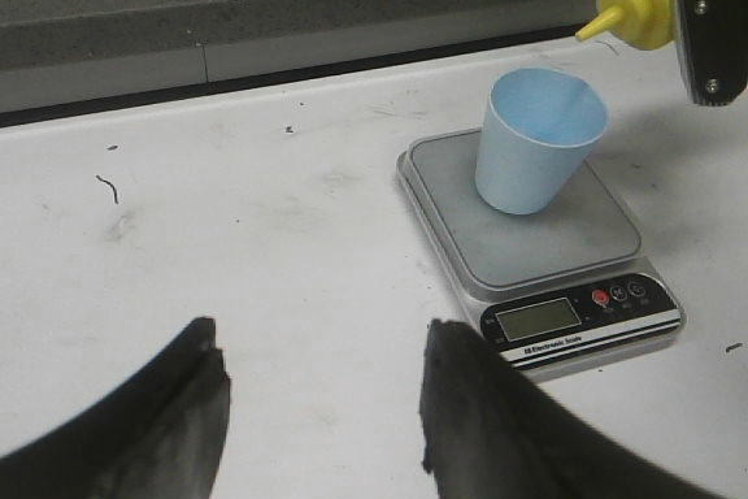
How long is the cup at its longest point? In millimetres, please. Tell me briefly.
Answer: Around 99 millimeters, longest side.
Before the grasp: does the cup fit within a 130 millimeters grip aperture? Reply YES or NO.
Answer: YES
